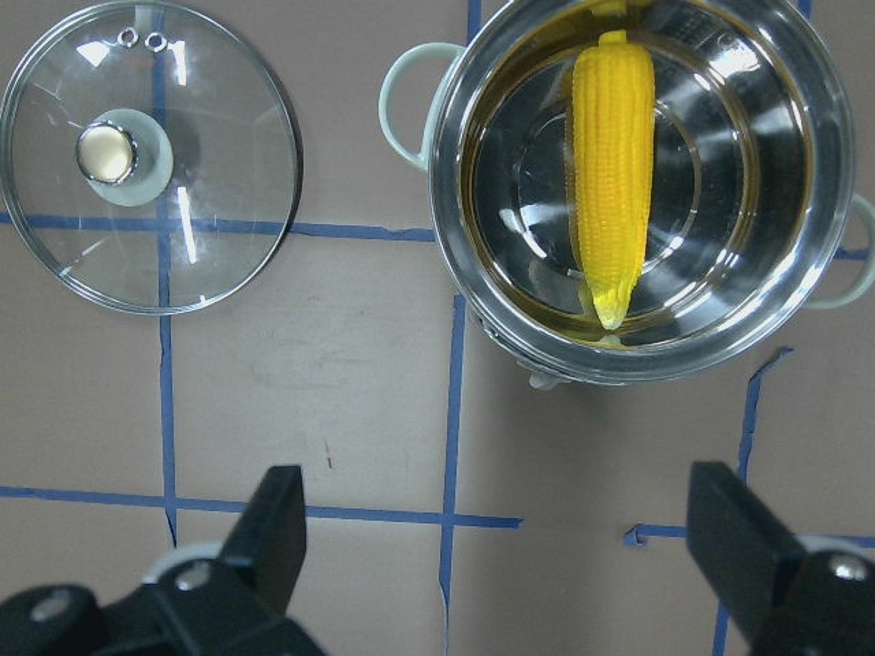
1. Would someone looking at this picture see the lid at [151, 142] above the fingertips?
yep
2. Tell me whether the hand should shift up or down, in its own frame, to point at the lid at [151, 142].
up
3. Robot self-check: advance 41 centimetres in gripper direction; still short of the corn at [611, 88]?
nope
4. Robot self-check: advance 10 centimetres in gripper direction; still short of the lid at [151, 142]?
yep
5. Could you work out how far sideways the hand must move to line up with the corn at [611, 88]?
3.2 inches to the right
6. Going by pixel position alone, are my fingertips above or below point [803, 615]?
above
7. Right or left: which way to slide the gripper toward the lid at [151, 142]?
left
